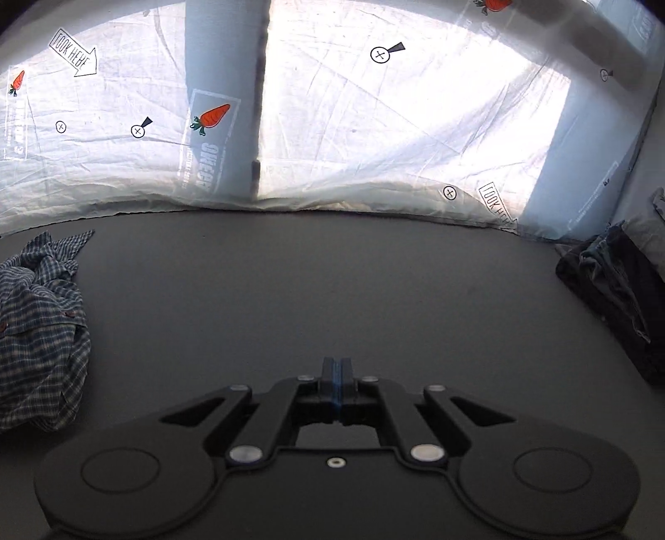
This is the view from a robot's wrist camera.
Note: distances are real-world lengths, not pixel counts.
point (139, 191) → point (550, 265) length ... 81.7 centimeters
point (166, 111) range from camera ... 38.0 centimeters
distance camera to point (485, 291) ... 43.3 centimeters
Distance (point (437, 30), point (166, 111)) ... 43.9 centimeters
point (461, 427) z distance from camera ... 6.4 centimeters
